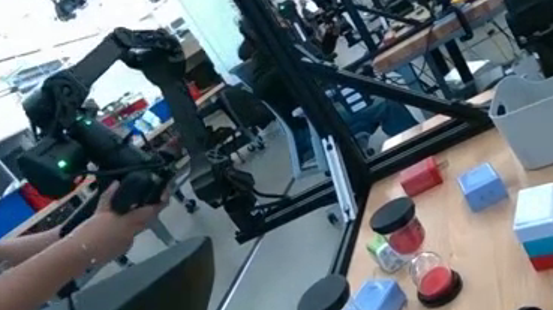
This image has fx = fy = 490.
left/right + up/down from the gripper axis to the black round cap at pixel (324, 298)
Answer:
2.8 cm to the left, 17.0 cm down.
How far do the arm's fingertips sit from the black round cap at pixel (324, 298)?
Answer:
Roughly 28.6 cm.
